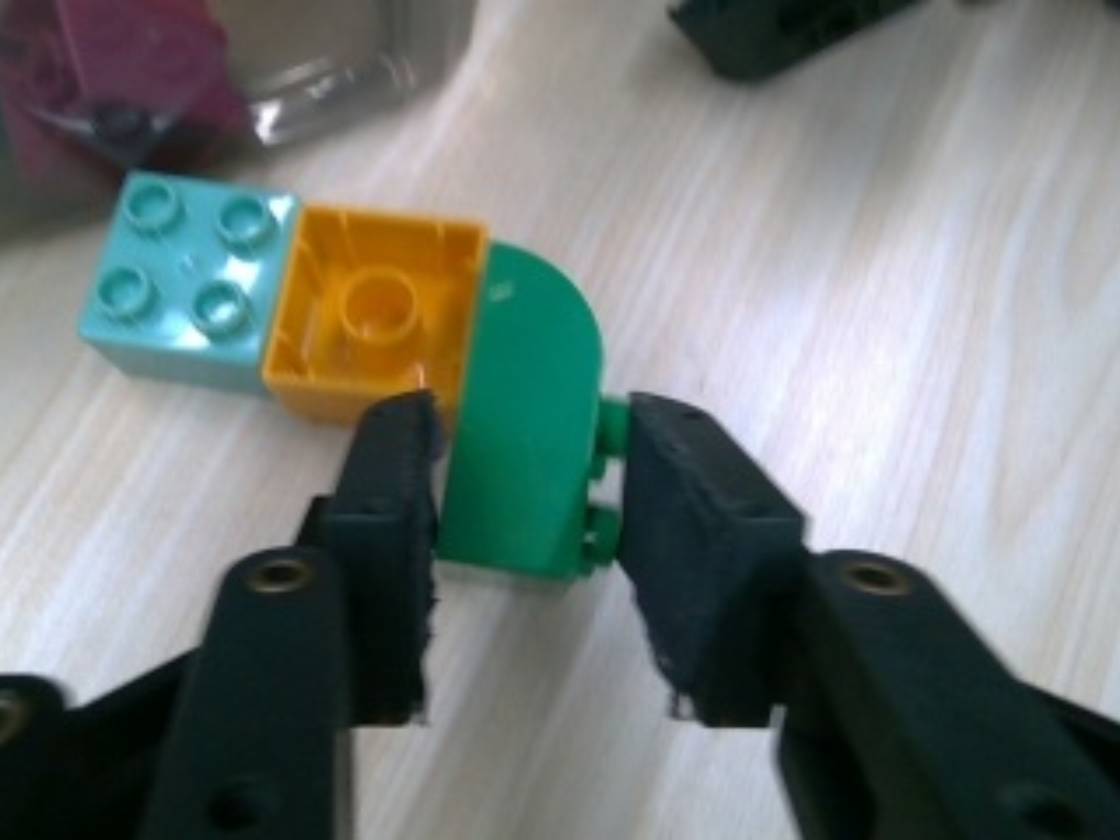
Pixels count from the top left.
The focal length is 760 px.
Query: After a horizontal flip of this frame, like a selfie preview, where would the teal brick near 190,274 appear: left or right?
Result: right
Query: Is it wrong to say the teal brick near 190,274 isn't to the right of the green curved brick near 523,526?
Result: no
